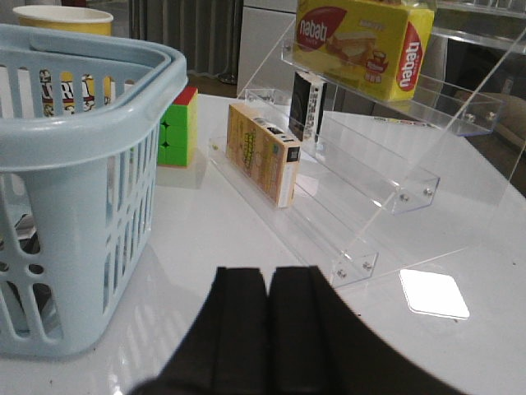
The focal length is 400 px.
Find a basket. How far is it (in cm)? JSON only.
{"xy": [75, 164], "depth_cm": 18.6}
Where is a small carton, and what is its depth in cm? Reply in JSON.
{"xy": [261, 151], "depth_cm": 49.9}
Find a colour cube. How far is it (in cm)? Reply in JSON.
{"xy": [179, 127], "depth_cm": 53.9}
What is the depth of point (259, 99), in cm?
58.2
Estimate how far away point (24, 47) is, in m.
0.36
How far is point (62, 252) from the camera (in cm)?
23.1
